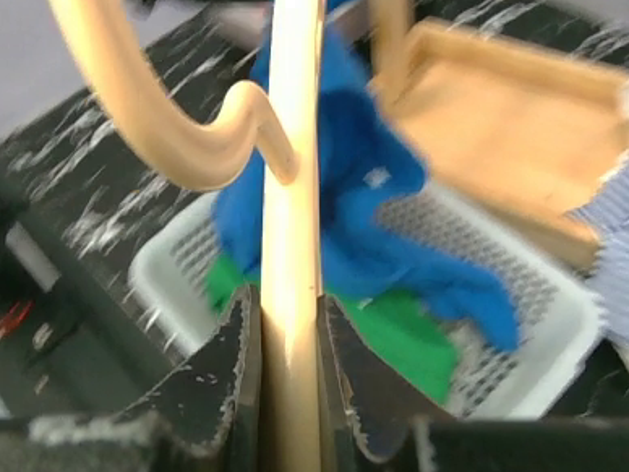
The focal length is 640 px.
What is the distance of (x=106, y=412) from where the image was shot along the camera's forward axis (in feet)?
2.016

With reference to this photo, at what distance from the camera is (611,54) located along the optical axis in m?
0.810

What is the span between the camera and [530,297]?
55.4cm

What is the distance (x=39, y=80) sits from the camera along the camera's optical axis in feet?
2.964

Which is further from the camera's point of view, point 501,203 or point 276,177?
point 501,203

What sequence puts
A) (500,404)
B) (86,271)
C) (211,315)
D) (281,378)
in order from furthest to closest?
1. (86,271)
2. (211,315)
3. (500,404)
4. (281,378)

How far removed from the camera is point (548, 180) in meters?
0.704

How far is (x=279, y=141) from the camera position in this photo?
0.124 m

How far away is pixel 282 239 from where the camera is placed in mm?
132

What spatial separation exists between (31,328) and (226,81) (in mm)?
413

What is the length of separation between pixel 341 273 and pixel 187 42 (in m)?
0.575

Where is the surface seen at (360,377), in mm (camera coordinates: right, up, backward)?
(7, -20, -93)

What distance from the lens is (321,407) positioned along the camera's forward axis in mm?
110

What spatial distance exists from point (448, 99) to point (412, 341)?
38.5 centimetres

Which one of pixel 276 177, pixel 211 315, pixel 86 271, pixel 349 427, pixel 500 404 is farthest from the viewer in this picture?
pixel 86 271

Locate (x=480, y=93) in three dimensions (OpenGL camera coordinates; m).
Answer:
(0.207, 0.178, -0.792)

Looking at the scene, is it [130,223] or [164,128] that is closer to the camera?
[164,128]

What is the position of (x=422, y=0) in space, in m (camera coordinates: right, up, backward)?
(0.157, 0.344, -0.922)

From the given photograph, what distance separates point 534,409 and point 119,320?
42.8 centimetres

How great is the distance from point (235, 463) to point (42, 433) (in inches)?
1.43

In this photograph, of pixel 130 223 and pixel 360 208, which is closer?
pixel 360 208

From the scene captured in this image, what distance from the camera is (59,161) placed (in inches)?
32.64

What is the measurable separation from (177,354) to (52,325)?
15.5 cm
